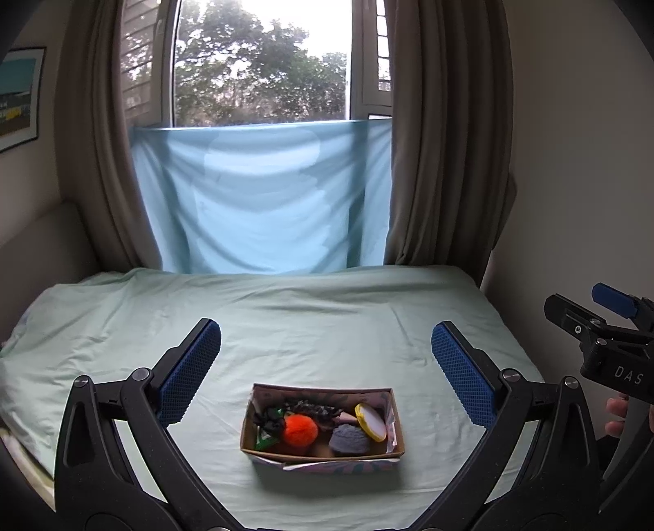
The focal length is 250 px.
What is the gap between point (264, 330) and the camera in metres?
0.74

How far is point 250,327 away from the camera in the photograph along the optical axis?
750mm

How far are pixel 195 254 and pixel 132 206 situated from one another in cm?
42.6

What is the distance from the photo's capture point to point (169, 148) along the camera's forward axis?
0.93 metres

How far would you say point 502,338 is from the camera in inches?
26.60

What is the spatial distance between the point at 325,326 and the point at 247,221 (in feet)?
2.01

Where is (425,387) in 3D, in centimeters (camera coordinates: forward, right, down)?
(55.9, 26.2, 34.8)

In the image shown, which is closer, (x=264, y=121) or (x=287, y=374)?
(x=287, y=374)

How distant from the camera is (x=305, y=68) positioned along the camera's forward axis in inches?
35.26

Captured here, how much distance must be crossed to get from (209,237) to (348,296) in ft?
2.40

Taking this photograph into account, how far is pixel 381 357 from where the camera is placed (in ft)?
2.17

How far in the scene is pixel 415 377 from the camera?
0.59 meters

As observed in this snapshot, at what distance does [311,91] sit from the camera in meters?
0.94

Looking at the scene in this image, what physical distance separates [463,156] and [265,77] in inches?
36.39

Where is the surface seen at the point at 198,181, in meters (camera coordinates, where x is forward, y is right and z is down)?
(1.010, -0.582, -0.333)

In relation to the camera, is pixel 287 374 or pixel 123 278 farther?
pixel 123 278

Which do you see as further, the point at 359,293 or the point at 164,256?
the point at 164,256

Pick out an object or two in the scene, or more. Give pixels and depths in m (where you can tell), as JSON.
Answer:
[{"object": "grey fuzzy ball", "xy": [348, 439], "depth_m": 0.384}, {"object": "yellow-rimmed round puff", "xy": [370, 422], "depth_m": 0.418}, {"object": "dark patterned scrunchie", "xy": [311, 409], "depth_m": 0.452}, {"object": "light blue cloth", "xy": [262, 196], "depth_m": 1.057}, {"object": "wall", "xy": [572, 163]}, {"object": "small cardboard box", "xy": [323, 458]}]
